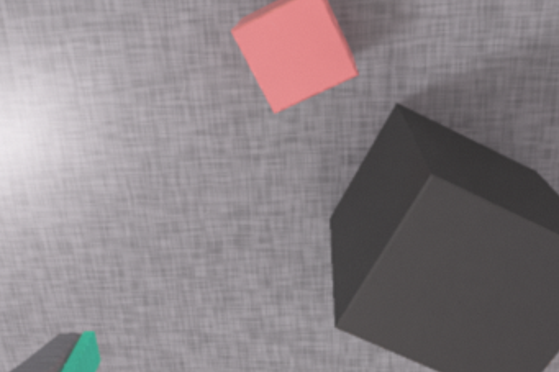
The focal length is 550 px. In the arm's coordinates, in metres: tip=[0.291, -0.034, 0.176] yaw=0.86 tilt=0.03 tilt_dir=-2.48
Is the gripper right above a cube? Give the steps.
Cube: pixel (295, 48)
Where the gripper would land: (341, 104)
Offset right in the image: about -0.017 m
Offset up in the image: about 0.032 m
Image right, in the arm's axes = (cos(yaw), sin(yaw)) = (cos(0.86), sin(0.86)) = (0.652, 0.758)
Image up, in the arm's axes = (-sin(yaw), cos(yaw)) = (-0.758, 0.652)
Move = offset right * image right + offset up * image up = -0.017 * (0.652, 0.758) + 0.032 * (-0.758, 0.652) = (-0.035, 0.008) m
Goal = tip + move = (0.291, -0.034) + (-0.035, 0.008) = (0.256, -0.026) m
Distance to move = sqrt((-0.035)^2 + 0.008^2) = 0.036 m
Lined up (within 0.02 m)? 0.036 >= 0.02, so no
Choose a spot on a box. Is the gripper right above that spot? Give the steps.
Box: pixel (463, 258)
Where the gripper would land: (341, 104)
Offset right in the image: about 0.034 m
Offset up in the image: about -0.029 m
Image right, in the arm's axes = (cos(yaw), sin(yaw)) = (cos(0.86), sin(0.86)) = (0.652, 0.758)
Image up, in the arm's axes = (-sin(yaw), cos(yaw)) = (-0.758, 0.652)
Move = offset right * image right + offset up * image up = 0.034 * (0.652, 0.758) + (-0.029) * (-0.758, 0.652) = (0.044, 0.007) m
Goal = tip + move = (0.291, -0.034) + (0.044, 0.007) = (0.335, -0.027) m
Distance to move = sqrt(0.044^2 + 0.007^2) = 0.045 m
Lined up (within 0.02 m)? 0.045 >= 0.02, so no
